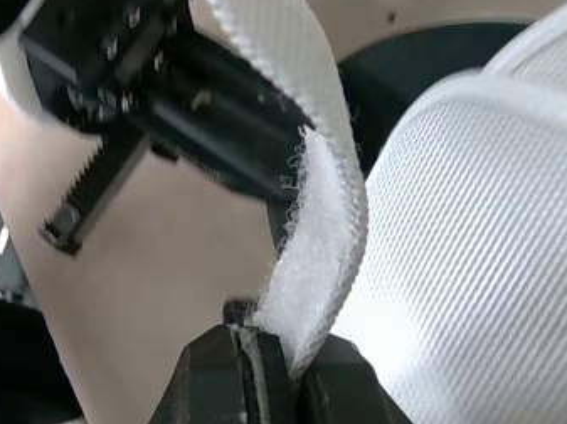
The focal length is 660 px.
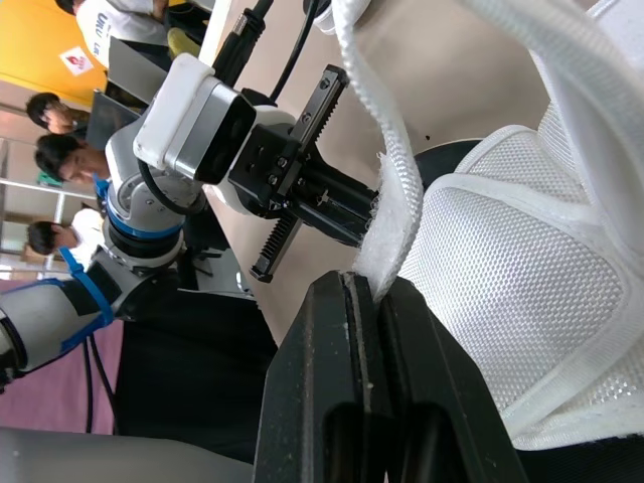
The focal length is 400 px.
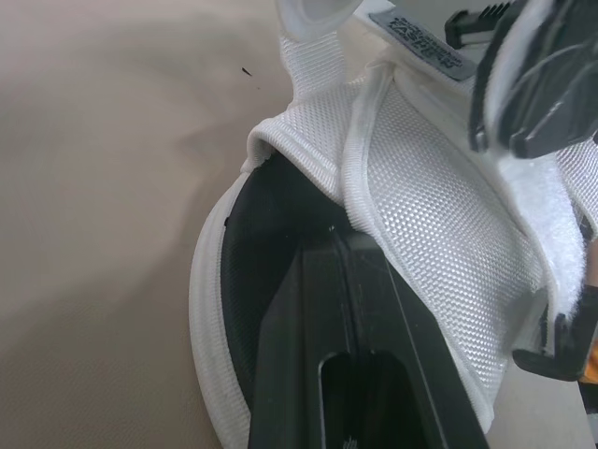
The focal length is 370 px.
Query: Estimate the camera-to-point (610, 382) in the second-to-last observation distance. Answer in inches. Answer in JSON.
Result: {"answer_in": 4.4}
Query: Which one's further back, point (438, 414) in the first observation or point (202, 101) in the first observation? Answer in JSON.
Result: {"answer": "point (202, 101) in the first observation"}
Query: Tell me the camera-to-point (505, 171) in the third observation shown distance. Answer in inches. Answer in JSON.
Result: {"answer_in": 3.7}
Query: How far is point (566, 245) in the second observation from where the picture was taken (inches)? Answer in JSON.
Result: {"answer_in": 4.9}
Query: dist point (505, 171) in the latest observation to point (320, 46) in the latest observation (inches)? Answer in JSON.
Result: {"answer_in": 2.6}
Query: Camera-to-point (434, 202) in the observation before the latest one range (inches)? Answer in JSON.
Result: {"answer_in": 7.1}
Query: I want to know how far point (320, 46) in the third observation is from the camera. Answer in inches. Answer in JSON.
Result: {"answer_in": 4.6}
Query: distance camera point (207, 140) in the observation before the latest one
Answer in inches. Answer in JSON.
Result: {"answer_in": 6.2}
